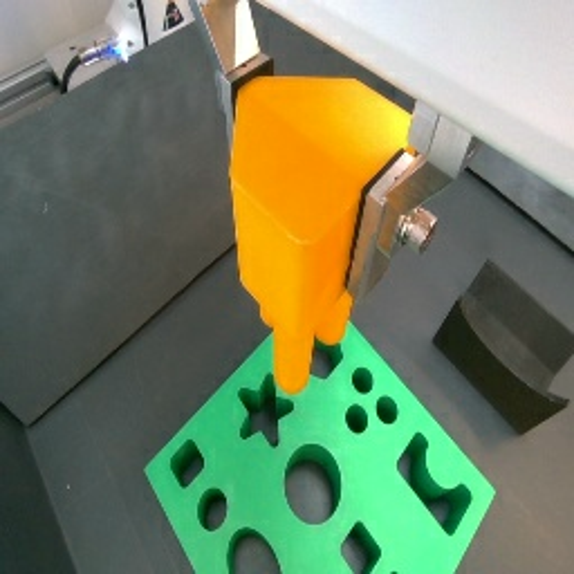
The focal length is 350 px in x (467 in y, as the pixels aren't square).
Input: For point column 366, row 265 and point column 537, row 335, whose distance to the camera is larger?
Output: Point column 537, row 335
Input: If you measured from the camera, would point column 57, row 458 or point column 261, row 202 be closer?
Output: Point column 261, row 202
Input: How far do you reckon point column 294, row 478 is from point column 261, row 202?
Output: 30.2 cm
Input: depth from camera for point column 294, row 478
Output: 36.3 cm
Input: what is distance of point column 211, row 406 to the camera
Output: 34.8 cm
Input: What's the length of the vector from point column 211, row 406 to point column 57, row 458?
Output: 18.1 cm
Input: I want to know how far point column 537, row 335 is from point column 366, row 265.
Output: 40.4 cm
